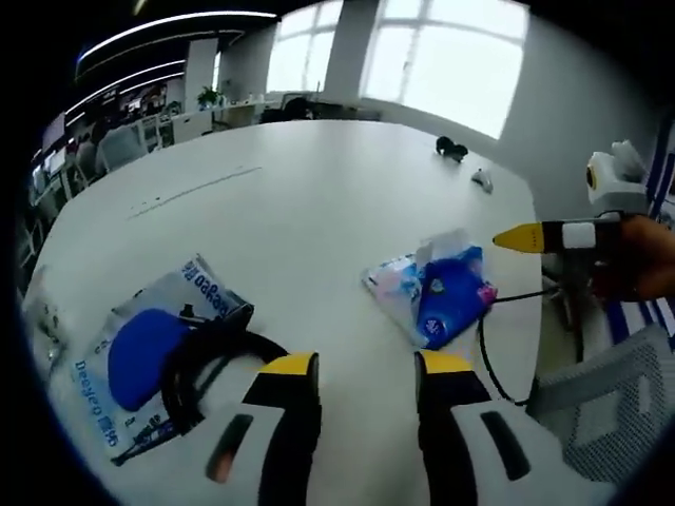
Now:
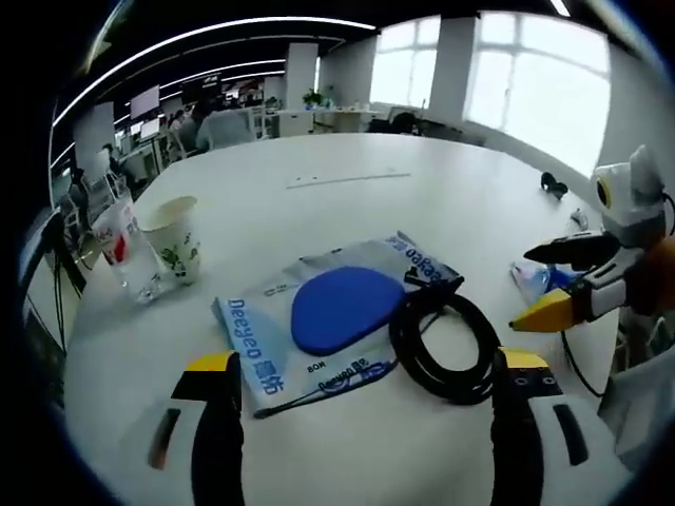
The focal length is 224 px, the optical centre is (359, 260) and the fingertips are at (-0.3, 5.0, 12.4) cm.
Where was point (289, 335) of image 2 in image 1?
[110, 392]
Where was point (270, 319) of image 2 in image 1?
[101, 377]
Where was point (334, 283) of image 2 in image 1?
[135, 331]
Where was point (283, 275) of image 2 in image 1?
[104, 331]
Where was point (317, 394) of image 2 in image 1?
[137, 448]
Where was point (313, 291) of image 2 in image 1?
[121, 344]
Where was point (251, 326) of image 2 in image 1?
[91, 385]
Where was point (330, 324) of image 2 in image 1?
[131, 379]
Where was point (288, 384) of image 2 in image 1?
[120, 437]
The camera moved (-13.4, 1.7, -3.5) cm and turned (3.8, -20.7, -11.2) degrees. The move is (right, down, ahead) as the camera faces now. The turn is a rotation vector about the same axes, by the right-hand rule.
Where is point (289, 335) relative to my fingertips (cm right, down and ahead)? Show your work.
Same point in image 1: (110, 392)
Lens distortion: too large to triangulate
Depth ≈ 16.8 cm
Right of the camera ≈ -5.7 cm
Down from the camera ≈ 6.1 cm
Offset = (right, down, depth) - fingertips = (-5.7, 6.1, 16.8) - (-0.3, 5.0, 12.4) = (-5.4, 1.1, 4.4) cm
Between the fingers? no
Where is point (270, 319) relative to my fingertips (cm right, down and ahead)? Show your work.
Same point in image 1: (101, 377)
Lens distortion: too large to triangulate
Depth ≈ 17.4 cm
Right of the camera ≈ -7.5 cm
Down from the camera ≈ 5.0 cm
Offset = (right, down, depth) - fingertips = (-7.5, 5.0, 17.4) - (-0.3, 5.0, 12.4) = (-7.2, 0.0, 5.0) cm
Between the fingers? no
